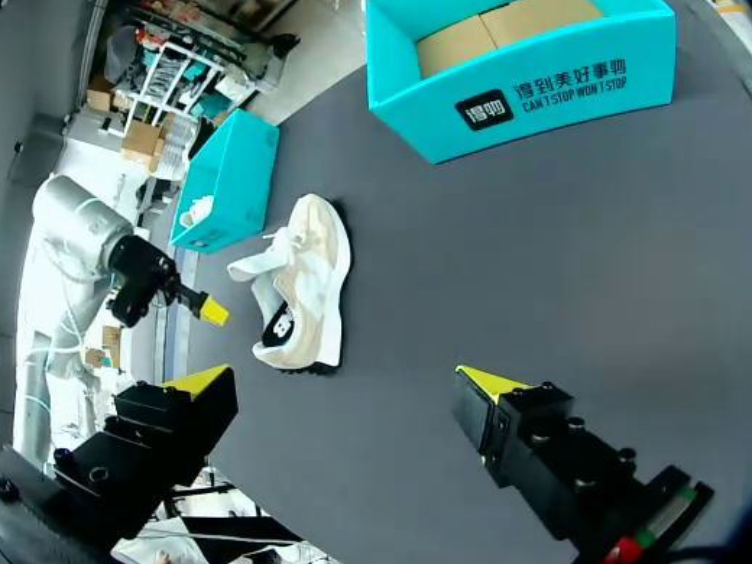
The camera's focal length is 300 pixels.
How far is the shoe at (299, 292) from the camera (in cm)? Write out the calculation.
Real span ≈ 20.6 cm
Edge pixels: (280, 230), (321, 362)
Span in pixels = sqrt((321 - 280)^2 + (362 - 230)^2) = 138 px
Distance = focal length * real span / span in pixels = 300 * 20.6 / 138 = 44.8 cm
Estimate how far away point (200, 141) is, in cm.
156.7
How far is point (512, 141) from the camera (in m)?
0.319
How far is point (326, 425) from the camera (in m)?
0.434
